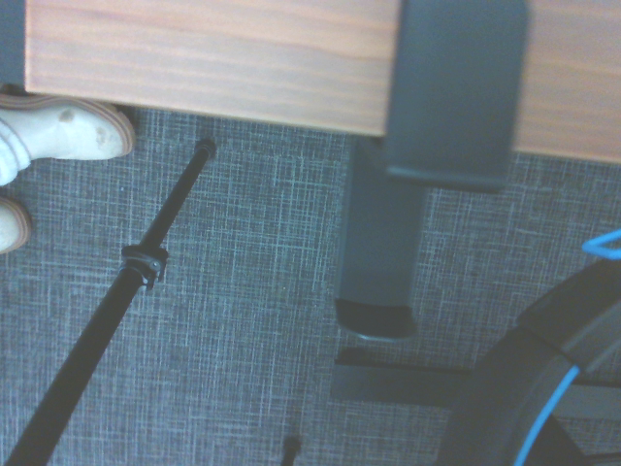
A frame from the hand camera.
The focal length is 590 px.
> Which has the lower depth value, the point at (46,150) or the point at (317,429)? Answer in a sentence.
Comparing the point at (46,150) with the point at (317,429), the nearer to the camera is the point at (46,150).
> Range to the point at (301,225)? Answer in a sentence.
The z-distance from the camera to the point at (301,225) is 899 millimeters.
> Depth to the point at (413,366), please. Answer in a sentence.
From the viewpoint of this photo, the point at (413,366) is 971 millimeters away.
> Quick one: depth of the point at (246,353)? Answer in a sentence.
The point at (246,353) has a depth from the camera of 951 millimeters.
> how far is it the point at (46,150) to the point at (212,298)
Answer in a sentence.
Between the point at (46,150) and the point at (212,298), the distance is 323 millimeters.
